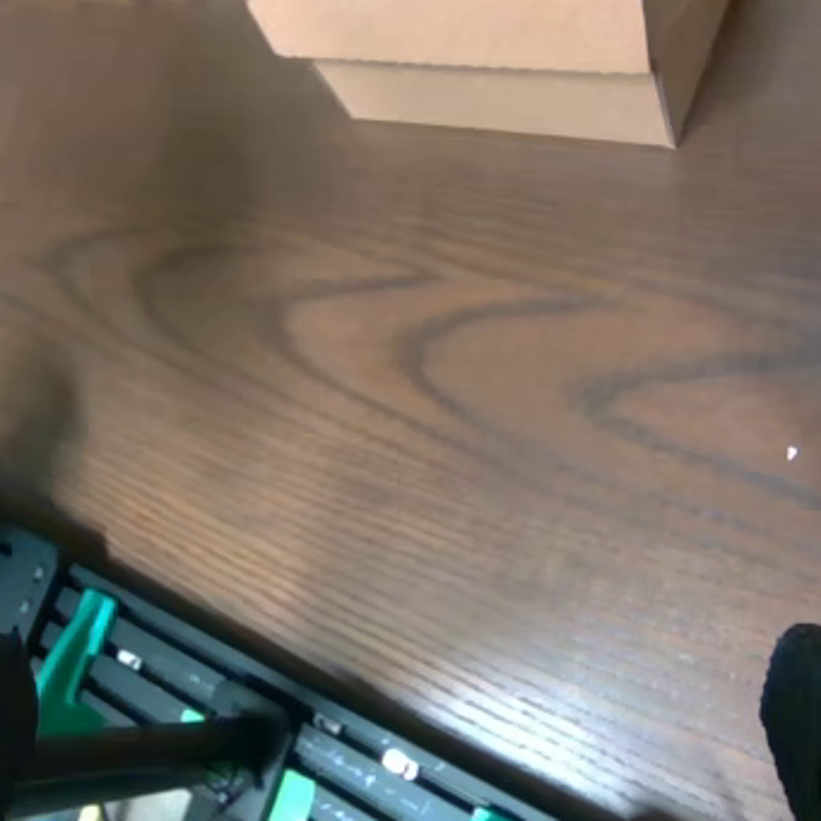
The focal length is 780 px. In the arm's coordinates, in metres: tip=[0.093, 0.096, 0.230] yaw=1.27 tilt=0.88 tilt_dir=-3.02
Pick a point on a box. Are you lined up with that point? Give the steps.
Box: at (559, 54)
Spot straight below the gripper: (671, 691)
Error right in the image ≈ -0.007 m
Error up in the image ≈ 0.248 m
Image right, in the arm's axes = (cos(yaw), sin(yaw)) = (cos(1.27), sin(1.27)) = (0.296, 0.955)
Image up, in the arm's axes = (-sin(yaw), cos(yaw)) = (-0.955, 0.296)
Move = error right × image right + error up × image up = -0.007 × (0.296, 0.955) + 0.248 × (-0.955, 0.296) = (-0.239, 0.067) m
Goal = tip + move = (0.093, 0.096) + (-0.239, 0.067) = (-0.146, 0.163) m
Distance to move = √((-0.239)² + 0.067²) = 0.248 m
Lined up (within 0.02 m)? 0.248 ≥ 0.02, so no
